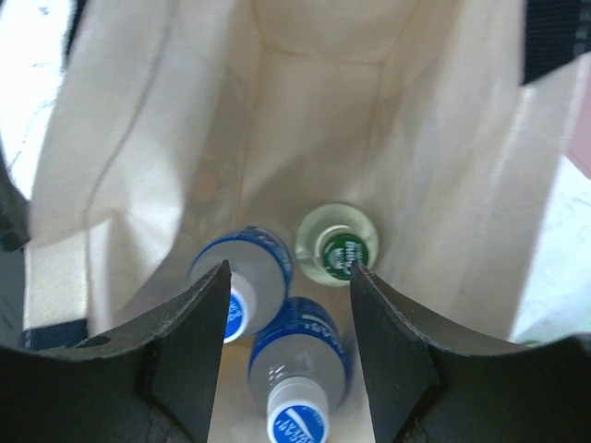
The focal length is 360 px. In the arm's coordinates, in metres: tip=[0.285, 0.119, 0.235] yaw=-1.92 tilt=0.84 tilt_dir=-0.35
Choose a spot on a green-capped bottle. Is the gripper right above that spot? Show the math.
Green-capped bottle: pixel (335, 235)
Going straight down, the gripper lands at: (291, 247)
Gap right in the image ≈ 0.026 m
Gap up in the image ≈ 0.011 m
Image right, in the arm's axes = (cos(yaw), sin(yaw)) = (cos(-1.92), sin(-1.92)) = (-0.342, -0.940)
Image up, in the arm's axes = (-sin(yaw), cos(yaw)) = (0.940, -0.342)
Move = gap right × image right + gap up × image up = 0.026 × (-0.342, -0.940) + 0.011 × (0.940, -0.342) = (0.001, -0.028) m
New position = tip + move = (0.285, 0.119) + (0.001, -0.028) = (0.286, 0.091) m
Distance to move = √(0.001² + (-0.028)²) = 0.028 m
Lined up (within 0.02 m)? 0.028 ≥ 0.02, so no
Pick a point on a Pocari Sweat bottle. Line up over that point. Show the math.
Pocari Sweat bottle: pixel (298, 371)
Going straight down, the gripper lands at: (291, 247)
Gap right in the image ≈ 0.003 m
Gap up in the image ≈ -0.065 m
Image right, in the arm's axes = (cos(yaw), sin(yaw)) = (cos(-1.92), sin(-1.92)) = (-0.342, -0.940)
Image up, in the arm's axes = (-sin(yaw), cos(yaw)) = (0.940, -0.342)
Move = gap right × image right + gap up × image up = 0.003 × (-0.342, -0.940) + (-0.065) × (0.940, -0.342) = (-0.062, 0.019) m
New position = tip + move = (0.285, 0.119) + (-0.062, 0.019) = (0.223, 0.138) m
Distance to move = √((-0.062)² + 0.019²) = 0.065 m
Lined up to begin with (within 0.02 m)? 0.065 ≥ 0.02, so no
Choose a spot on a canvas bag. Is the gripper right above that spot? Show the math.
Canvas bag: pixel (308, 74)
Going straight down, the gripper lands at: (291, 247)
Gap right in the image ≈ 0.018 m
Gap up in the image ≈ 0.161 m
Image right, in the arm's axes = (cos(yaw), sin(yaw)) = (cos(-1.92), sin(-1.92)) = (-0.342, -0.940)
Image up, in the arm's axes = (-sin(yaw), cos(yaw)) = (0.940, -0.342)
Move = gap right × image right + gap up × image up = 0.018 × (-0.342, -0.940) + 0.161 × (0.940, -0.342) = (0.145, -0.072) m
New position = tip + move = (0.285, 0.119) + (0.145, -0.072) = (0.430, 0.047) m
Distance to move = √(0.145² + (-0.072)²) = 0.162 m
Lined up (within 0.02 m)? 0.162 ≥ 0.02, so no
